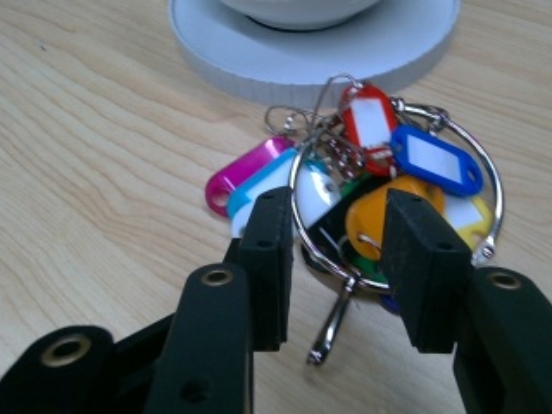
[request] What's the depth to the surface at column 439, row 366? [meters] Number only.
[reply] 0.121
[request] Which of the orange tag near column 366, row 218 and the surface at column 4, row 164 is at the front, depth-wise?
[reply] orange tag near column 366, row 218
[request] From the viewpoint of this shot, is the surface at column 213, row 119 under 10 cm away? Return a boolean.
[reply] false
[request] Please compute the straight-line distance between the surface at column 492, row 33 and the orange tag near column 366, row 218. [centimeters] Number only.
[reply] 16.3
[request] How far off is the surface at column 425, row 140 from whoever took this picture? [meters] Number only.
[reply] 0.145
